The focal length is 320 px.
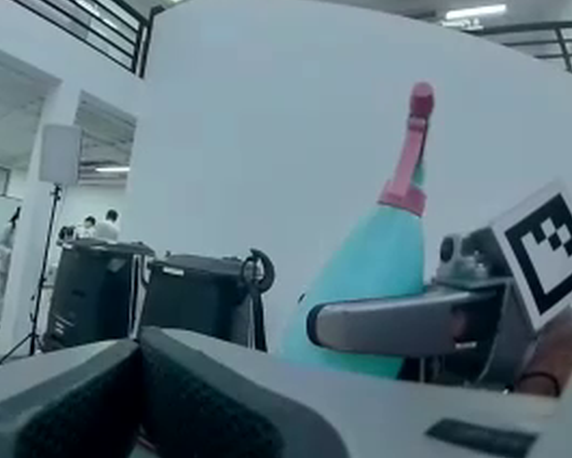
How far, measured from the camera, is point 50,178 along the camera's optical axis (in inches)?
61.17

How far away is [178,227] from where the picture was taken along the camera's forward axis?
8.515 ft

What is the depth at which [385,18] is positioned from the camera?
7.484ft

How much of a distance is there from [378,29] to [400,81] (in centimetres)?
44.0

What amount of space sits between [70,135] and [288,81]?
1680 millimetres

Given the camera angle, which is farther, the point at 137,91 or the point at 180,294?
the point at 137,91

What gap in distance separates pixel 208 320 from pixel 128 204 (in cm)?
173.0

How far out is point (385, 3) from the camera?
16.853 ft

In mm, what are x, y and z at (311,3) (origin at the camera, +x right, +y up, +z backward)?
(348, 1795, -2436)

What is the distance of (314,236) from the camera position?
234.0 centimetres

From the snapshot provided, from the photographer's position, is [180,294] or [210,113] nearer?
[180,294]

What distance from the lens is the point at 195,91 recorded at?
2.669 metres

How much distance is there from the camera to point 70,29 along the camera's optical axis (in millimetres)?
2144

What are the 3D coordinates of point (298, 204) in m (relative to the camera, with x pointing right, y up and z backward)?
(0.091, 0.170, -2.377)

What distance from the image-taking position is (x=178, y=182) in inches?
103.58

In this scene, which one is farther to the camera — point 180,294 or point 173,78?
point 173,78

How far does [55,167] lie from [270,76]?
1.788 m
